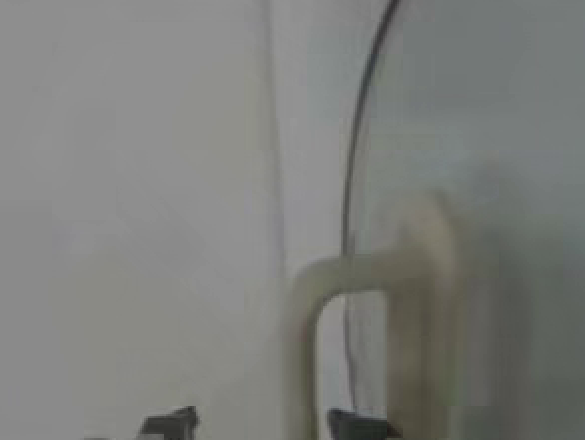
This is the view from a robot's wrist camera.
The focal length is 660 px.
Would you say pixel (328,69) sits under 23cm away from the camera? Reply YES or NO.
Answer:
NO
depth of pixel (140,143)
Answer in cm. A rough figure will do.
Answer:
It's about 45cm away.
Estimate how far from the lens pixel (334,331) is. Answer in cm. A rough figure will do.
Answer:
Maybe 38cm.
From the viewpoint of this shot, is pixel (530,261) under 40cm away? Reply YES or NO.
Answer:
YES
